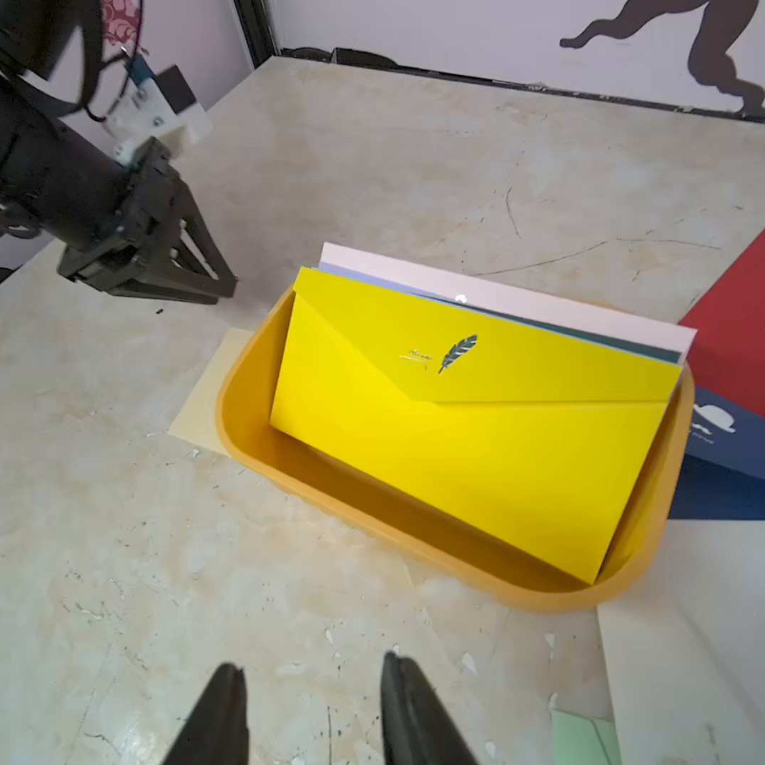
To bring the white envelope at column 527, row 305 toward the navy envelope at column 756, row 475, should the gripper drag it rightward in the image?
Yes
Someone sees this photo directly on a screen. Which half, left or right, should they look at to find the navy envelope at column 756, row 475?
Right
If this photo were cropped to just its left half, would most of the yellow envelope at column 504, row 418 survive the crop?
No
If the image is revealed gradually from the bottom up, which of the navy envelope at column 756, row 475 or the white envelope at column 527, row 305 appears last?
The white envelope
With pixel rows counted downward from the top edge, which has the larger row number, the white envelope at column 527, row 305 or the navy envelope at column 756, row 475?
The navy envelope
